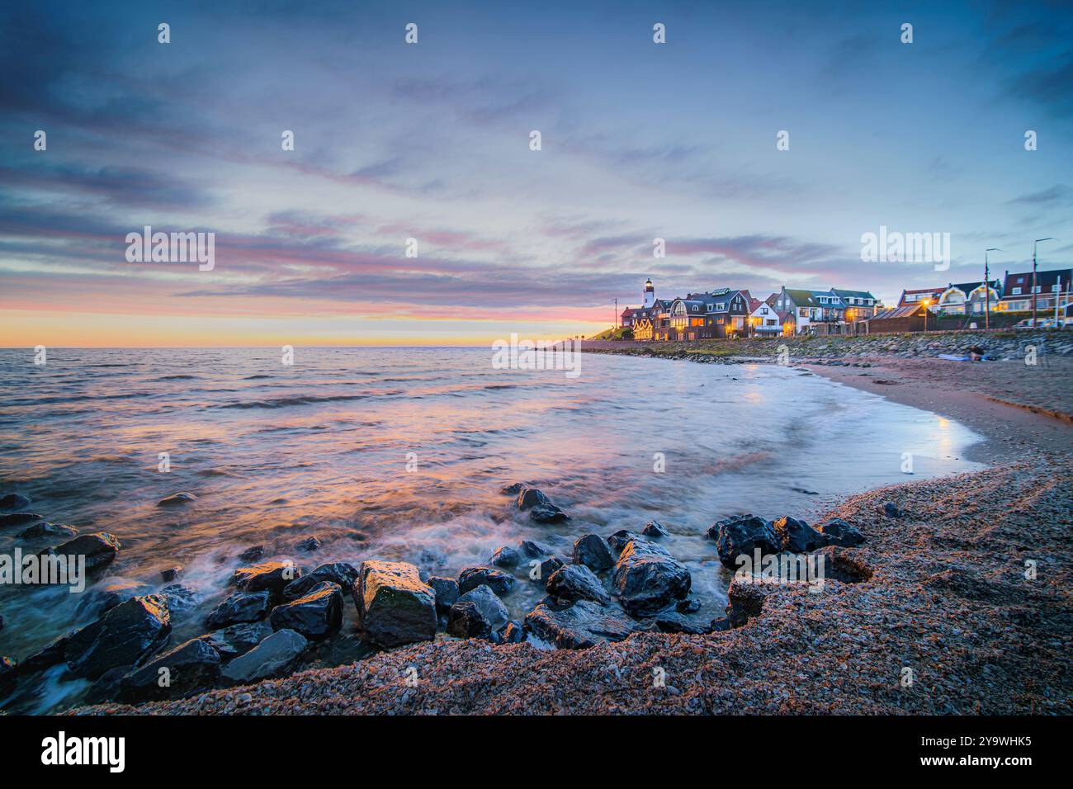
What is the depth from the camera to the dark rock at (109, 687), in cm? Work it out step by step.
Opposite edges: (126, 666), (92, 704)
Physical size across the view: about 39.3 cm
Size in the image = sqrt((126 - 92)^2 + (704 - 666)^2) = 51 px
Focal length: about 430 px
Depth = focal length * physical size / size in the image = 430 * 39.3 / 51 = 331.4 cm
